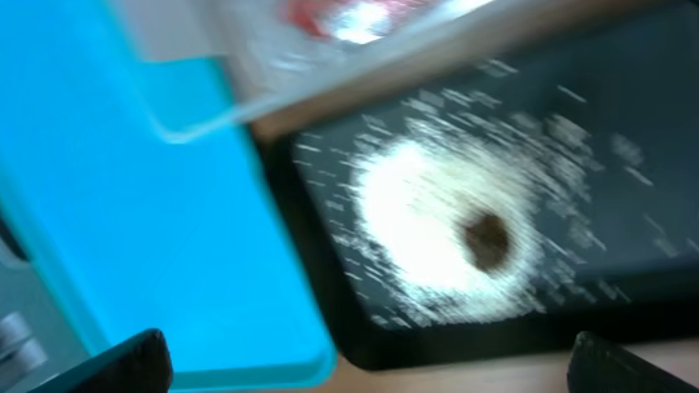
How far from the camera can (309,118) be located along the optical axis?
0.29 meters

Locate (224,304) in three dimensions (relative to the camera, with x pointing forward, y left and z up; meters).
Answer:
(0.389, 0.115, -0.099)

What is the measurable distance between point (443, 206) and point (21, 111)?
383mm

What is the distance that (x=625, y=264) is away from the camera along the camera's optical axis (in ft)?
0.83

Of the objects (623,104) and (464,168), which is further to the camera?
(464,168)

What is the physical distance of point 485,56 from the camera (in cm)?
23.8

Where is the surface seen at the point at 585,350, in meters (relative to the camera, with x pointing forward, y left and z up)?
(0.086, -0.050, -0.033)

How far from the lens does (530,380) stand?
30.9 centimetres

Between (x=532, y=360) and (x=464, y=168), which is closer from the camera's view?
(x=464, y=168)

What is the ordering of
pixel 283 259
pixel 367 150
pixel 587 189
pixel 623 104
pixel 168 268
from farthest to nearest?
1. pixel 168 268
2. pixel 283 259
3. pixel 367 150
4. pixel 587 189
5. pixel 623 104

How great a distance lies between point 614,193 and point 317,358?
267 millimetres

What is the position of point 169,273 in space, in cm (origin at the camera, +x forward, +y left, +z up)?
(39.9, 16.8, -7.2)

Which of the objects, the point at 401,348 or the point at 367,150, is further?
the point at 401,348

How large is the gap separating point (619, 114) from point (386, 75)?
0.442ft

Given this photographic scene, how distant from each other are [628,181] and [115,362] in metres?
0.26

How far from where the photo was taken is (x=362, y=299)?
33.3 centimetres

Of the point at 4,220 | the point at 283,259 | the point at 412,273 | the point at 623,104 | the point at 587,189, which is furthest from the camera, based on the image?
the point at 4,220

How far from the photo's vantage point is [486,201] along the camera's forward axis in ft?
0.88

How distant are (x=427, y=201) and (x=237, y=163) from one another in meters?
0.15

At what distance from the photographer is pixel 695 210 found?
0.23 m

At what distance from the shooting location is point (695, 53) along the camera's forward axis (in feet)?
0.67

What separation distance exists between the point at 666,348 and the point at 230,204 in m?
0.33

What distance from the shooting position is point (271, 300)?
36.7cm
